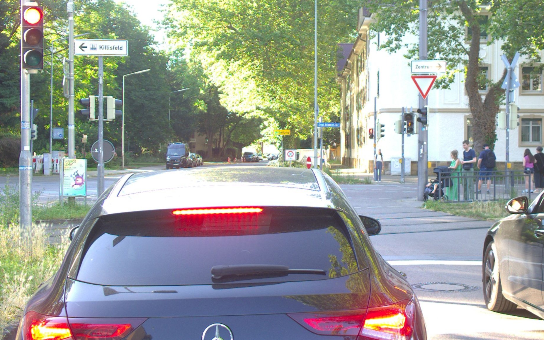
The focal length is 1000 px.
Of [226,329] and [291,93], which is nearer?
[226,329]

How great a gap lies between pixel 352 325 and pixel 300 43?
60.6m

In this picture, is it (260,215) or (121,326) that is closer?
(121,326)

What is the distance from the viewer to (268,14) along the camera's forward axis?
6135 cm

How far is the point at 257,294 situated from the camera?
12.3 feet

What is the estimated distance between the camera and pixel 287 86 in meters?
64.6

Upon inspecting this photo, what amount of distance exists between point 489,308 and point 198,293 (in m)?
6.38

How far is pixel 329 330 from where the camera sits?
12.0 ft

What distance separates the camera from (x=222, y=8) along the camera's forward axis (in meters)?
61.6

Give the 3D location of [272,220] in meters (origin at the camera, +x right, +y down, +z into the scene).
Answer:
(0.00, 0.20, 3.96)

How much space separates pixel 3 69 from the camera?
5832cm

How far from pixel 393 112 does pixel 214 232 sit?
55154 mm

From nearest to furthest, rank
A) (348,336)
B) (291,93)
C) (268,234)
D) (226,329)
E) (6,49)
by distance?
(226,329)
(348,336)
(268,234)
(6,49)
(291,93)

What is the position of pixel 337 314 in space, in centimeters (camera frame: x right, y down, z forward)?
(24, 52, 365)

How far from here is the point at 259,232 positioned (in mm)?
4083

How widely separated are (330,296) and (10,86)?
59621 millimetres

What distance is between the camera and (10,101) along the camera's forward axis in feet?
192

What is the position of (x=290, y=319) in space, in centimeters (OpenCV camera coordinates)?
(7, 53, 362)

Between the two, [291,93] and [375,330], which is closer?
[375,330]

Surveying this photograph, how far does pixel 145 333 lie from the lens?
143 inches

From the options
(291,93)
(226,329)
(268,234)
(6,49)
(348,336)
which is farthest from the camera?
(291,93)

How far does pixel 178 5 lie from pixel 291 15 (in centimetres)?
766

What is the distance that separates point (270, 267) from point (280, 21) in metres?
62.1
